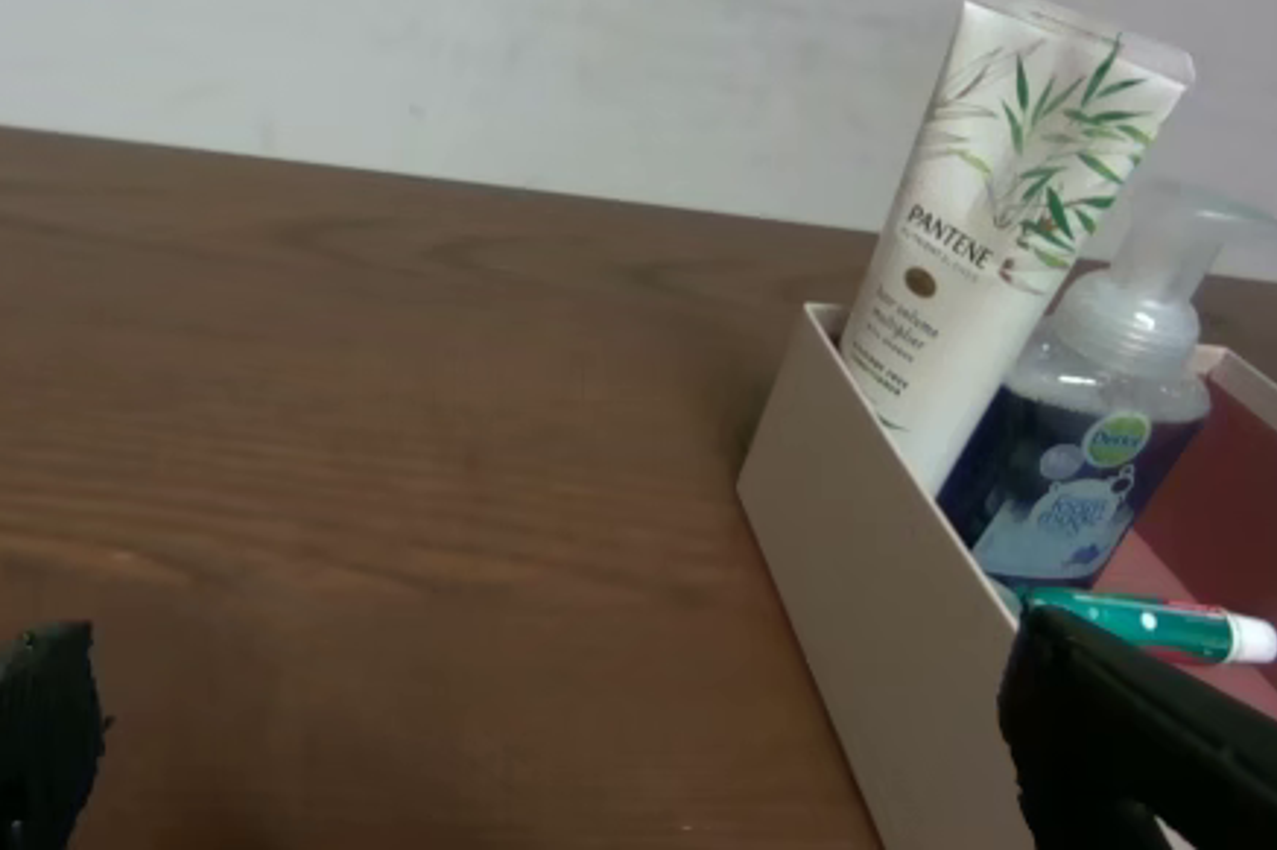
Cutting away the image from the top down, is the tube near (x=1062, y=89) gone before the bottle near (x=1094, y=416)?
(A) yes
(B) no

(A) yes

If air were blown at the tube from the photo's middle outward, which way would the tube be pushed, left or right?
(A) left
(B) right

(B) right

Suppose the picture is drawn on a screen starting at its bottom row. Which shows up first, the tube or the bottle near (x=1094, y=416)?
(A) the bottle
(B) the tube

(A) the bottle

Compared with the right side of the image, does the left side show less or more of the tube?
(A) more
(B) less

(B) less

